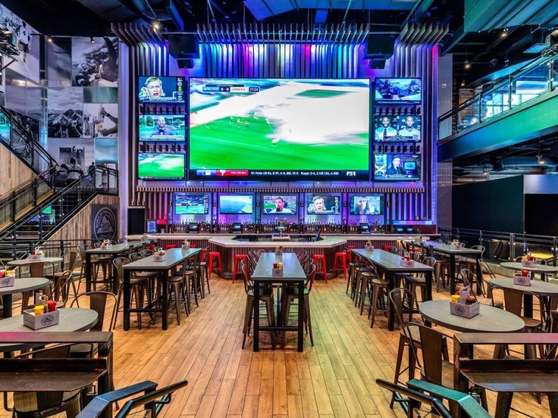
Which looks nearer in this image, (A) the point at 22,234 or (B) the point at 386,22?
(A) the point at 22,234

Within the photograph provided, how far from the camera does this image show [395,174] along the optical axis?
980cm

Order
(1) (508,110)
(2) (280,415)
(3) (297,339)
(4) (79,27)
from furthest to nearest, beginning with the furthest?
1. (4) (79,27)
2. (1) (508,110)
3. (3) (297,339)
4. (2) (280,415)

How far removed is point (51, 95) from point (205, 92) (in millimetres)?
5938

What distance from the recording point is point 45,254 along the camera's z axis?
7590mm

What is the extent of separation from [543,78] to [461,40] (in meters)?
4.80

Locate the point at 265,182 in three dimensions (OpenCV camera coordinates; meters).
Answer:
(-0.45, -0.89, 10.12)

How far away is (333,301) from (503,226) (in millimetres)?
7330

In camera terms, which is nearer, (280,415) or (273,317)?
(280,415)

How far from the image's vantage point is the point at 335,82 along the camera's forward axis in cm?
977

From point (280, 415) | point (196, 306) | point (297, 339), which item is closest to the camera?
point (280, 415)

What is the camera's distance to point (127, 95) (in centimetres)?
996

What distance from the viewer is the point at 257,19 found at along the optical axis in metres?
8.72

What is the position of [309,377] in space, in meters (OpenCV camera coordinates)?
(0.32, 1.77, 3.13)

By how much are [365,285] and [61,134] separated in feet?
38.2

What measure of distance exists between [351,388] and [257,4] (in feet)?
29.5

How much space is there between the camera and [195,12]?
9.94m

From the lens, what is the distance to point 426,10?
28.7 feet

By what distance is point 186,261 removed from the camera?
5.50 m

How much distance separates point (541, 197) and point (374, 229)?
6613mm

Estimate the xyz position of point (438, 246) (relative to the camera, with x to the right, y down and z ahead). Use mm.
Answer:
(3743, 880, 7004)

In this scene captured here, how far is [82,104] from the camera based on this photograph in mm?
10703

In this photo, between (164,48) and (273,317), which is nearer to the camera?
(273,317)
